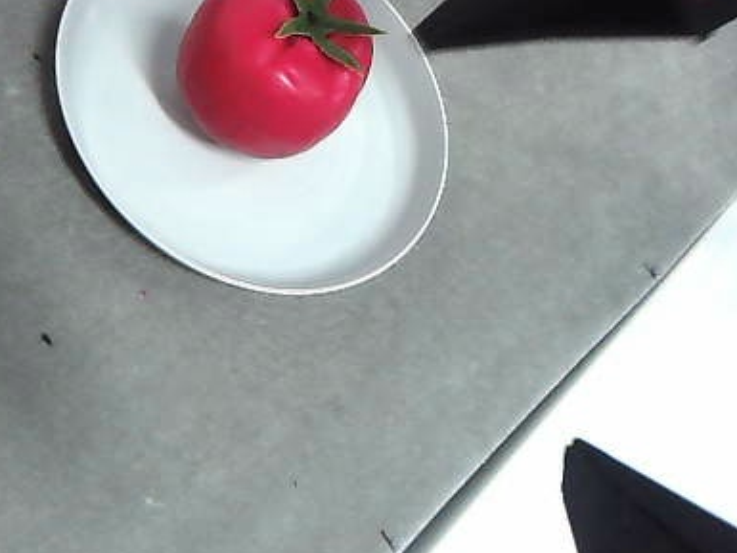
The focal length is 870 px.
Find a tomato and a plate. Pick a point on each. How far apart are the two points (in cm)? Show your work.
Tomato: pixel (274, 60), depth ≈ 34.0 cm
Plate: pixel (255, 230), depth ≈ 37.9 cm
Gap in the image plane ≈ 6.6 cm
Depth gap = 37.9 − 34.0 = 3.9 cm
Distance = √(gap in the image plane² + depth gap²) = √(6.6² + 3.9²) = 7.7 cm
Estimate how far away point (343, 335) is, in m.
0.382
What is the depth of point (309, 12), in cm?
34.3
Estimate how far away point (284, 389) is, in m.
0.362
